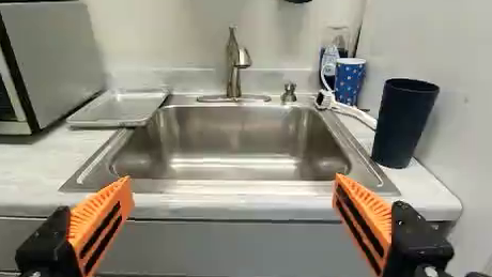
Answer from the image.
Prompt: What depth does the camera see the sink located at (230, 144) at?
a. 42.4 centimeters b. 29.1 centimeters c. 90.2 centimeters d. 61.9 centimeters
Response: c.

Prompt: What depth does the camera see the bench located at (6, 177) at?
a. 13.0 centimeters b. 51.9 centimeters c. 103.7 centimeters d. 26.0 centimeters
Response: b.

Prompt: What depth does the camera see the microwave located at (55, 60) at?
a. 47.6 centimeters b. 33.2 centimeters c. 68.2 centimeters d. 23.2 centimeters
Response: c.

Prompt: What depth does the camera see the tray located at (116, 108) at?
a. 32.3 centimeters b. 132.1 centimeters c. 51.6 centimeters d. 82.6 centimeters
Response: d.

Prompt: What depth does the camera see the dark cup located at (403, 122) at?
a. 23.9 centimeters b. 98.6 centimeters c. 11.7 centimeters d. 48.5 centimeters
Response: d.

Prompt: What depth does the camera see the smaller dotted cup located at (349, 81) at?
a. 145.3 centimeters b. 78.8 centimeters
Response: b.

